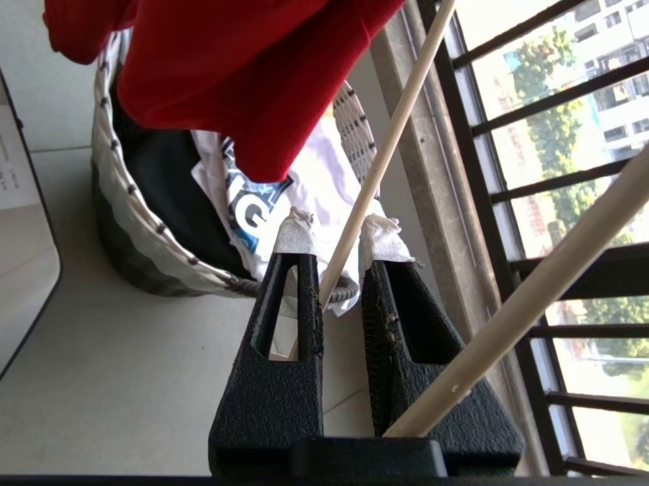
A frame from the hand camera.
Prompt: How far from the camera would you say pixel [573, 37] is (mm)? Roughly is fine. Answer in JSON.
Response: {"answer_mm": 694}

Prompt: So how far away from us is pixel [9, 327] in this picture (mm)? Roughly is fine. Answer in JSON.
Response: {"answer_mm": 382}

Prompt: From the camera's point of view, which is nearer: pixel [76, 461] or pixel [435, 161]? Answer in JSON.
Response: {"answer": "pixel [76, 461]"}

Prompt: Which is further off, pixel [408, 217] or pixel [69, 276]? Answer in JSON.
Response: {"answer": "pixel [408, 217]"}

